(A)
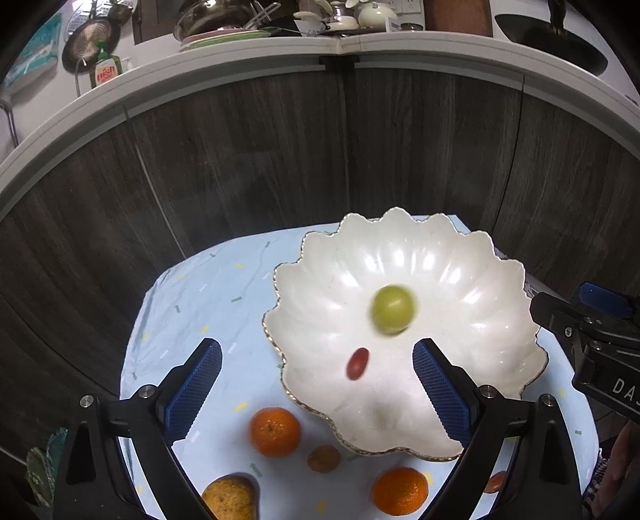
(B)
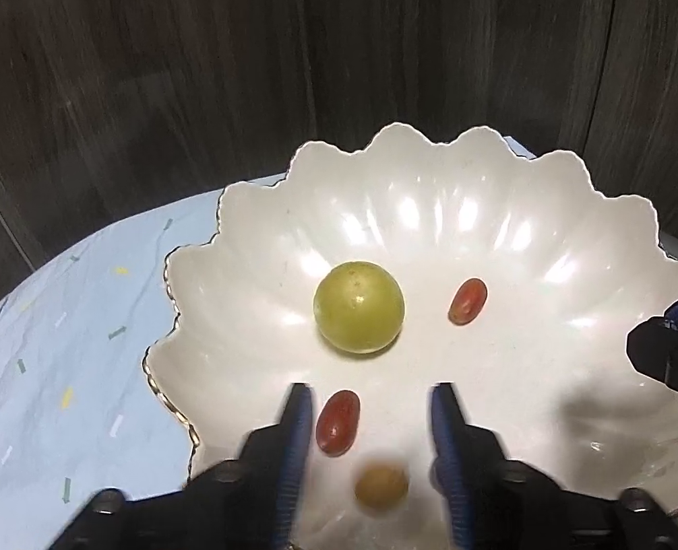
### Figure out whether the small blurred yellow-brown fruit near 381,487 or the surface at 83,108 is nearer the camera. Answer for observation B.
small blurred yellow-brown fruit near 381,487

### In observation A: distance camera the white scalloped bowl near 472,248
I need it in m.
0.263

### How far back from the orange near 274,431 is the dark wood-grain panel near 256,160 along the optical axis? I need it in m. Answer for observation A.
0.261

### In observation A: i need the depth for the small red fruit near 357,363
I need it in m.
0.217

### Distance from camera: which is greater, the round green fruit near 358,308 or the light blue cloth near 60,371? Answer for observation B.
light blue cloth

